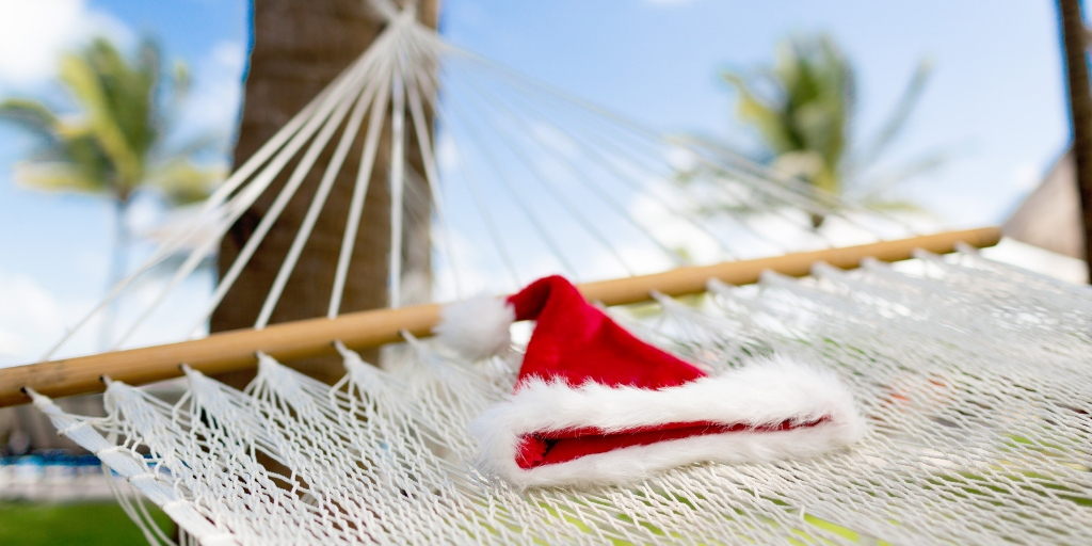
The distance from the camera to the white pompom is 759 millimeters.
The white pompom is roughly 57 millimeters across.
The span of the white fur trim at (664, 406) along its longest direction is 261 millimeters.
The distance from the santa hat at (632, 398) to the white pompom at (476, 326) is 226 millimeters.
The santa hat at (632, 398) sits 574 millimeters from the camera.
